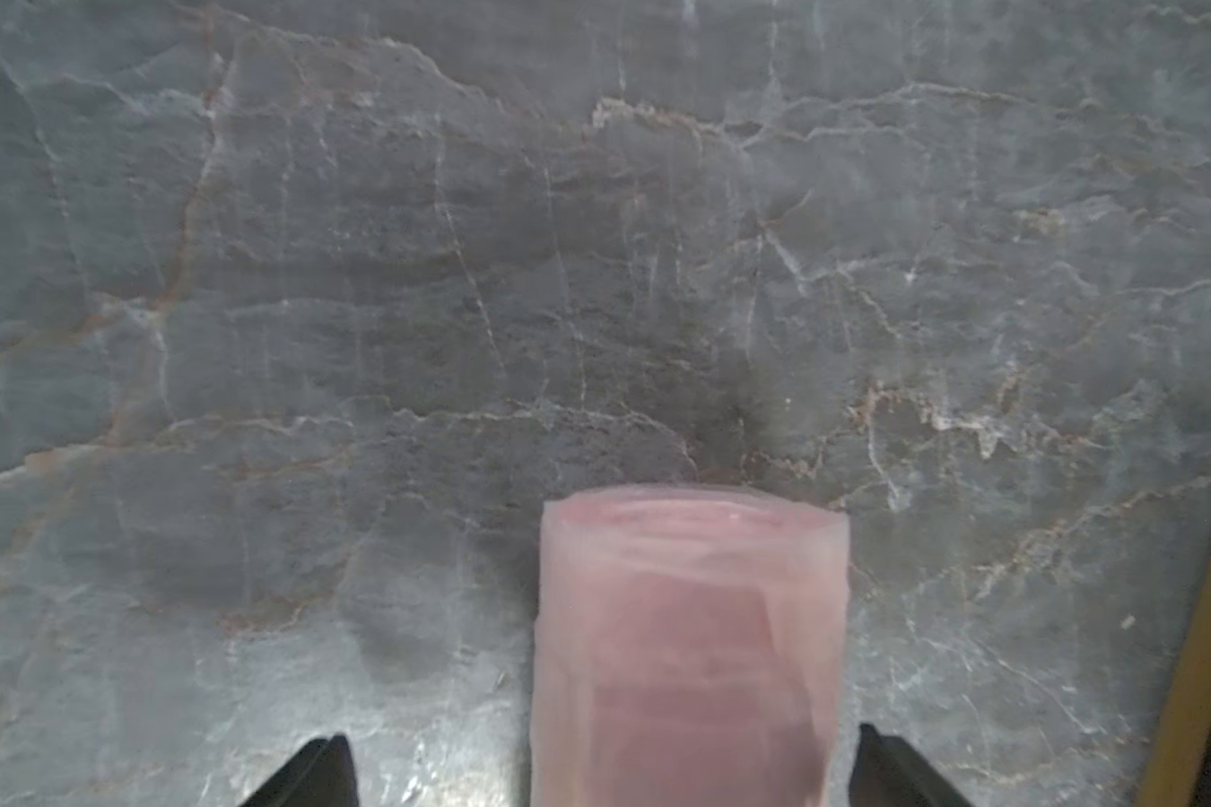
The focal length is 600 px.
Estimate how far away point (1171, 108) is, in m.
0.141
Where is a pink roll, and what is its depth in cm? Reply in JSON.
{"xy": [685, 680], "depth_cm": 8.7}
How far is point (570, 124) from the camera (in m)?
0.117
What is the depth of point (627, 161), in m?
0.120
